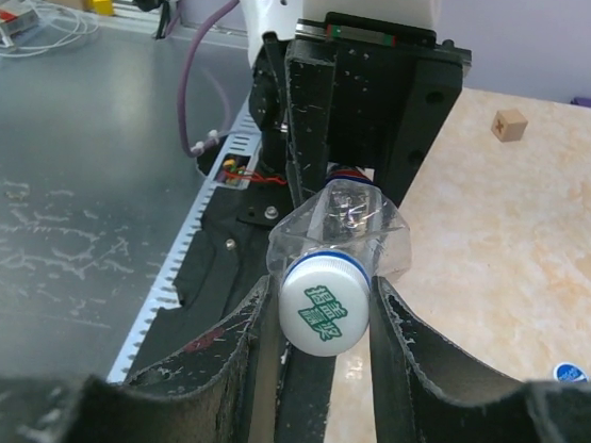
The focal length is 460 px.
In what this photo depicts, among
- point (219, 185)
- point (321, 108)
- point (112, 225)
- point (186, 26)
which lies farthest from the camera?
point (186, 26)

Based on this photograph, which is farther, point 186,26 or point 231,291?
point 186,26

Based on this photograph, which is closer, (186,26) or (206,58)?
(206,58)

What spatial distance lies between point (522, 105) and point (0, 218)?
661mm

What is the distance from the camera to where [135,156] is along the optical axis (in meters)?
0.533

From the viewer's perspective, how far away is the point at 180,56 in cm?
68.6

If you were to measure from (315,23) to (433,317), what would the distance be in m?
0.289

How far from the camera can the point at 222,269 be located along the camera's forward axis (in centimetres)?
42.4

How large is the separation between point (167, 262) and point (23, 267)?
121 mm

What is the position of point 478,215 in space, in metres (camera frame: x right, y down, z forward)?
(0.202, -0.006, 0.492)

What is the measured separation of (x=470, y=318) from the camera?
0.401 meters

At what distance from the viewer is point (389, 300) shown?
121mm

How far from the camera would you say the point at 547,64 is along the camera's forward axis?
68.3cm

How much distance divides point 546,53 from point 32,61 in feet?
2.440

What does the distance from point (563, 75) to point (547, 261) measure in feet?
1.316

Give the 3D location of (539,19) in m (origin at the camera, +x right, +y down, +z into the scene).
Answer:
(0.357, -0.296, 0.641)

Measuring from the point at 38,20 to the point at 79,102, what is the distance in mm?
238

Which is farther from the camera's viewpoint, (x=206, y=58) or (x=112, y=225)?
(x=206, y=58)

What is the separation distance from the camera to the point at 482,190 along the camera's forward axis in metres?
0.519

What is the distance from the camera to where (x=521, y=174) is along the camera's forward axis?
0.541 m

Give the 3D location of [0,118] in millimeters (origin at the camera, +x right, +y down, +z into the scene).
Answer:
(-344, -120, 571)

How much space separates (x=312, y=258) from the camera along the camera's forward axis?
0.140 m

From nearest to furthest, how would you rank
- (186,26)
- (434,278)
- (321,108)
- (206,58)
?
(321,108)
(434,278)
(206,58)
(186,26)
